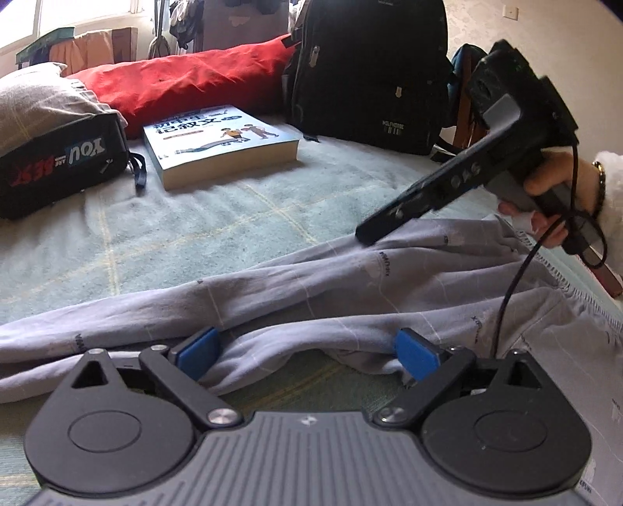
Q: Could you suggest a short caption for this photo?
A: Robotic grippers at work over a grey cloth on a bed.
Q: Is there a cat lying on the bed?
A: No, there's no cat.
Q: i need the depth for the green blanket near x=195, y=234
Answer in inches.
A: 9.1
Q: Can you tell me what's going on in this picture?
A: A black gripper with blue-tipped fingers faces a rumpled grey cloth on a bed, while a hand holds another black device at the right and a book, bags and a red pillow sit behind.
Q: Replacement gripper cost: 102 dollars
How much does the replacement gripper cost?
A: The replacement gripper costs 102 dollars.
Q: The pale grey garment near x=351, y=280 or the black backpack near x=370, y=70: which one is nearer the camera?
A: pale grey garment
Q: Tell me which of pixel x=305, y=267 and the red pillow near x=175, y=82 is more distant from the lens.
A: red pillow near x=175, y=82
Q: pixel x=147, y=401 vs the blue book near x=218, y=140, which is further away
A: blue book near x=218, y=140
